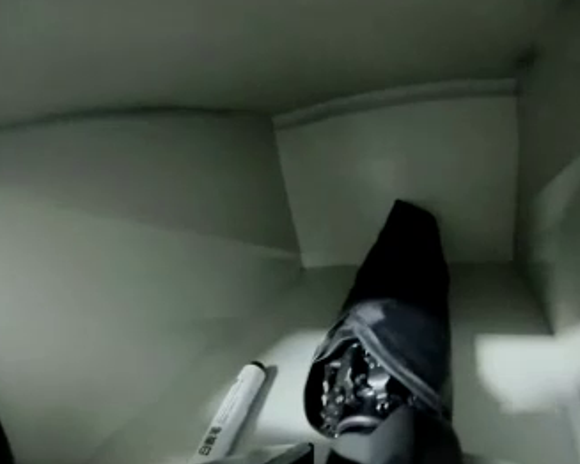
[request] distance camera the white marker pen located at 229,409
I need it in m.
[reply] 0.138 m
[request] distance camera the point at 249,425
I need it in m.
[reply] 0.138 m
[request] distance camera the point at 513,397
I need it in m.
[reply] 0.097 m
